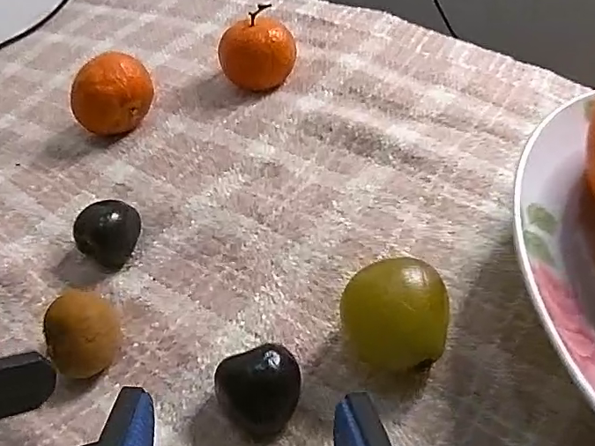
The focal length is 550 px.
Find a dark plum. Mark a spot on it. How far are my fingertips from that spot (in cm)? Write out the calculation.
Where the fingertips would meet: at (242, 418), depth ≈ 12.9 cm
Dark plum: at (257, 390), depth ≈ 14.3 cm
Forward = object depth - fingertip depth = 14.3 - 12.9 = 1.4 cm
Right of the fingertips ≈ 0.4 cm
Down from the fingertips ≈ -0.4 cm
Straight-line distance = √(forward² + right² + down²) = √(1.4² + 0.4² + (-0.4)²) = 1.5 cm
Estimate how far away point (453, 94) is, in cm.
23.2
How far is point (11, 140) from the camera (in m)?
0.262
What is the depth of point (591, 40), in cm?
41.0
